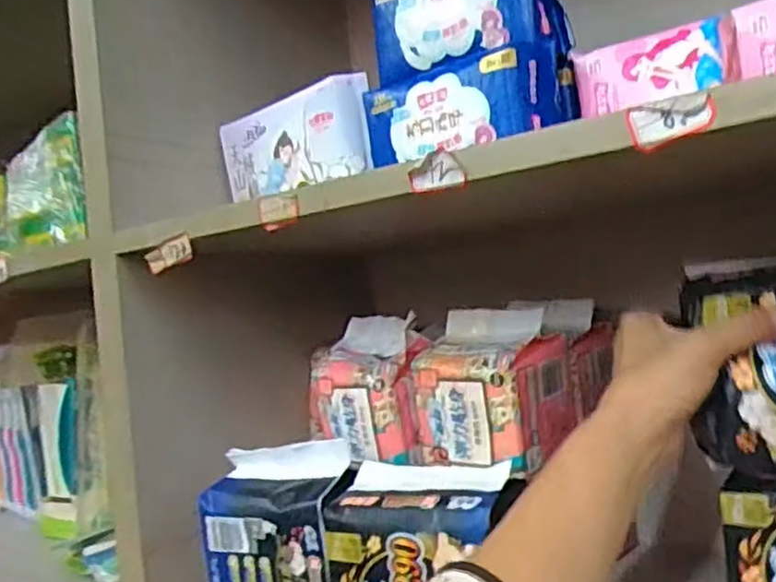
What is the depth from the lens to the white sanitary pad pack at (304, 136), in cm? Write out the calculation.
Edge pixels: (222, 156), (366, 121)
Real size across the line of sight ≈ 11.8 cm
Size in pixels = sqrt((366 - 222)^2 + (156 - 121)^2) = 148 px
Focal length ≈ 710 px
Depth = focal length * real size / size in pixels = 710 * 11.8 / 148 = 56.6 cm
